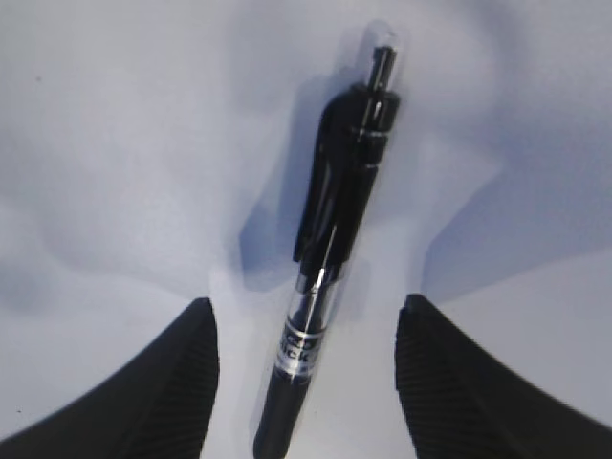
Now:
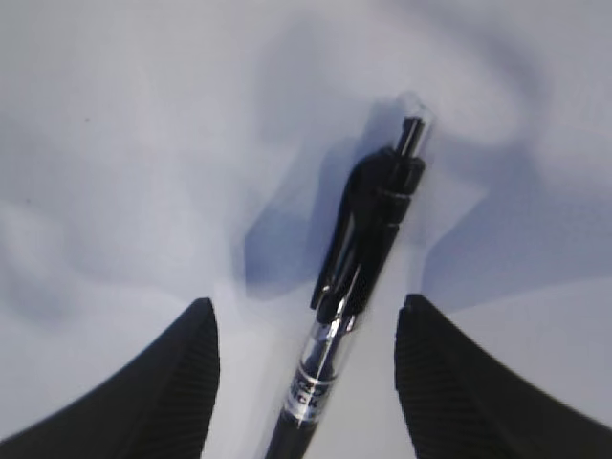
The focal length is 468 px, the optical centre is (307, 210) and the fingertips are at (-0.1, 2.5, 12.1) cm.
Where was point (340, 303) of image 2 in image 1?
[323, 252]
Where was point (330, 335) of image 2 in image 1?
[315, 286]
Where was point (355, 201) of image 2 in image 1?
[329, 144]
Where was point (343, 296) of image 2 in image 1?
[326, 245]
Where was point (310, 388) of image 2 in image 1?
[299, 342]
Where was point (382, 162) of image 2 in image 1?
[354, 98]
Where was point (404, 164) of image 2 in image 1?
[377, 99]
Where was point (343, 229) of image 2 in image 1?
[321, 176]
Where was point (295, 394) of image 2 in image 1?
[285, 349]
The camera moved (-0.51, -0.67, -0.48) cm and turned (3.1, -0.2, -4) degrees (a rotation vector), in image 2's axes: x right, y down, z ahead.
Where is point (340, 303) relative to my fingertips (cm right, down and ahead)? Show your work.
In image 1: (323, 252)
Lens distortion: small
Corrected for the turn = (323, 252) rotated by (-3.1, 0.2, 4) degrees = (321, 279)
Shift in y = 279 - 303 = -24 px
Pixels from centre = 279 - 210 = 69 px
Depth = (focal length * move down - pixels from centre * move ahead) / shift = (468 * (-0.67) - 69 * (-0.48)) / (-24) = (-313.56 - (-33.12)) / (-24) = -280.44 / (-24) = 11.7 cm
Right of the camera = (x - centre x) * depth / focal length = (340 - 307) * 11.7 / 468 = 0.8 cm
Down from the camera = (y - centre y) * depth / focal length = (303 - 210) * 11.7 / 468 = 2.3 cm
From the fingertips = (right, down, depth) - fingertips = (0.8, 2.3, 11.7) - (-0.1, 2.5, 12.1) = (0.9, -0.2, -0.4) cm
If I closed now, would that point be between the fingertips? yes
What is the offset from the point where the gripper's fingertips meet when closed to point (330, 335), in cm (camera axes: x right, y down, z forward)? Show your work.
In image 1: (315, 286)
Lens distortion: small
Corrected for the turn = (315, 286) rotated by (-3.1, 0.2, 4) degrees = (310, 313)
Shift in y = 313 - 335 = -22 px
Pixels from centre = 313 - 210 = 103 px
Depth = (focal length * move down - pixels from centre * move ahead) / shift = (468 * (-0.67) - 103 * (-0.48)) / (-22) = (-313.56 - (-49.44)) / (-22) = -264.12 / (-22) = 12.0 cm
Right of the camera = (x - centre x) * depth / focal length = (330 - 307) * 12.0 / 468 = 0.6 cm
Down from the camera = (y - centre y) * depth / focal length = (335 - 210) * 12.0 / 468 = 3.2 cm
From the fingertips = (right, down, depth) - fingertips = (0.6, 3.2, 12.0) - (-0.1, 2.5, 12.1) = (0.7, 0.7, -0.1) cm
If I closed now, would that point be between the fingertips? yes
